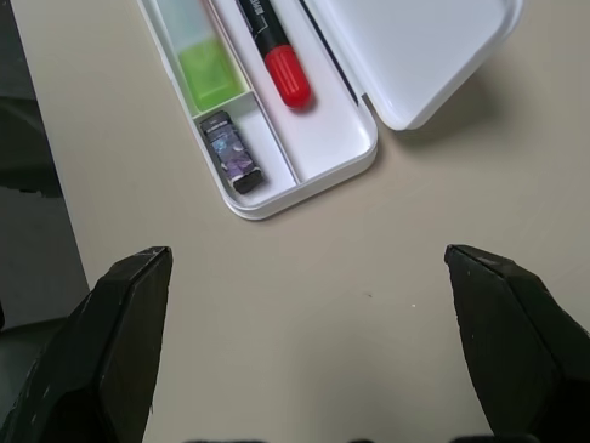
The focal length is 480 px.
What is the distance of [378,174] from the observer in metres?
0.25

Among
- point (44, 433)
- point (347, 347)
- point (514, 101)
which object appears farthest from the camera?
point (514, 101)

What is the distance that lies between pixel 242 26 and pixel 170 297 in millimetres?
157

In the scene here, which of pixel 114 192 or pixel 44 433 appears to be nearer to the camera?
pixel 44 433

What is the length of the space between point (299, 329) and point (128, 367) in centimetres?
14.9

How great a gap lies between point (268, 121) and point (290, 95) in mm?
19

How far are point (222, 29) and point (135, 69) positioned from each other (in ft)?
0.18

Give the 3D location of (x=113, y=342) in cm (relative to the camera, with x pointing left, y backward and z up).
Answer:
(3.2, -8.3, -2.2)

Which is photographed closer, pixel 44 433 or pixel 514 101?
pixel 44 433

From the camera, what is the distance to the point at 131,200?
25.6 centimetres

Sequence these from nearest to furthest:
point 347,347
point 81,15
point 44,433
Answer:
point 44,433 → point 347,347 → point 81,15

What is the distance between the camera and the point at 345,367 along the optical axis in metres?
0.23

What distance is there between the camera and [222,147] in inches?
9.80

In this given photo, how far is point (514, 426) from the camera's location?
3.52 inches

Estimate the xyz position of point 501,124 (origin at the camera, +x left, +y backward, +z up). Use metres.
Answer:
(-0.107, -0.254, 0.050)

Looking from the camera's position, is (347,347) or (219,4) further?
(219,4)

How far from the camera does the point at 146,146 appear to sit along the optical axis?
0.866ft

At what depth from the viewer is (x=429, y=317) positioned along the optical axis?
22.9 cm

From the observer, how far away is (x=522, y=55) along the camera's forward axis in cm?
26.3

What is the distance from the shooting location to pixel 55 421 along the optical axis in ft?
0.23

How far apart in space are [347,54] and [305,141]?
0.05m

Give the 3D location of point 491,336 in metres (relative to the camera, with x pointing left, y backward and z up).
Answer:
(-0.041, -0.102, -0.024)

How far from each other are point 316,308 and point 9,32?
1.33 metres
